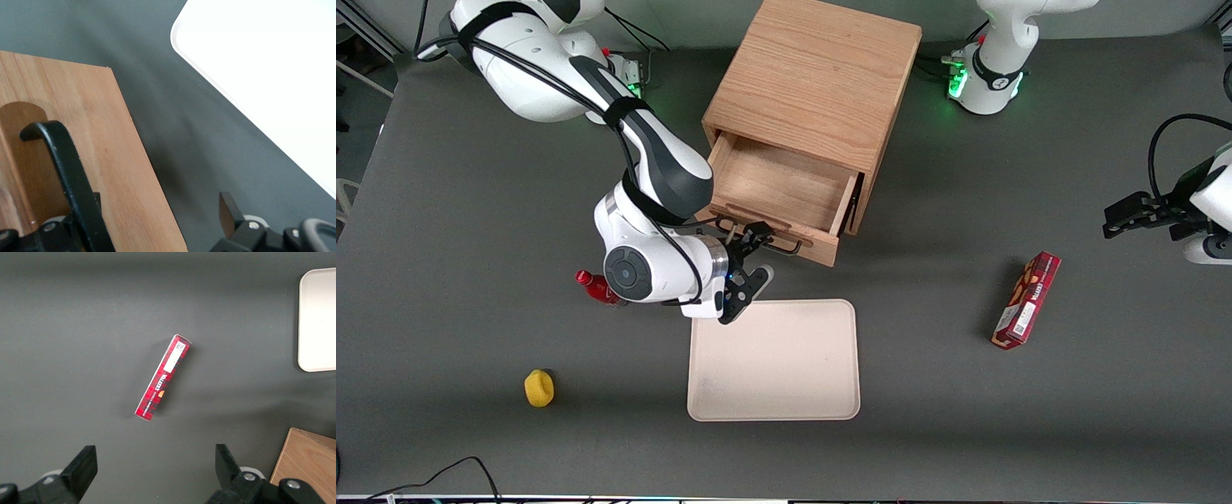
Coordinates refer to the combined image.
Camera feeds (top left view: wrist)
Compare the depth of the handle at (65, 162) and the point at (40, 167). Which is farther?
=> point at (40, 167)
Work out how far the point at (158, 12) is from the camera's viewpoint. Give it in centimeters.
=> 36.2
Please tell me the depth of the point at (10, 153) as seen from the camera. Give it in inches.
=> 4.9
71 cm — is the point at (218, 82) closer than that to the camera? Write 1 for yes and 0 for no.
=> 1
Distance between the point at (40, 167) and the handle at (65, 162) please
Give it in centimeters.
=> 4.3
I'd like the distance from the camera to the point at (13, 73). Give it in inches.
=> 6.3
